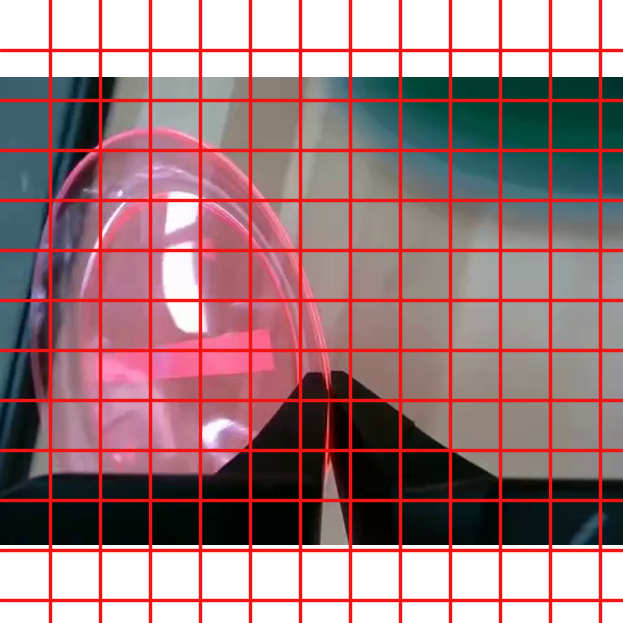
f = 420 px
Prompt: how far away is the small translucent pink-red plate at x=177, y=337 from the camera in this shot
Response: 14.7 centimetres

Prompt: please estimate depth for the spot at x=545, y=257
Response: 16.7 centimetres

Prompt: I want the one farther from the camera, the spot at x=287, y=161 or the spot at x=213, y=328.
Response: the spot at x=287, y=161

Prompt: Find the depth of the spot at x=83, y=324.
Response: 16.4 centimetres

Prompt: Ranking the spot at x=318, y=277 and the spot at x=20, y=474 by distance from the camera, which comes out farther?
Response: the spot at x=20, y=474

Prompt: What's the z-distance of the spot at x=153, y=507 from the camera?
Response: 3.4 centimetres

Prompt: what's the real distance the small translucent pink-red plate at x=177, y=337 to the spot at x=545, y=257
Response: 14.2 centimetres

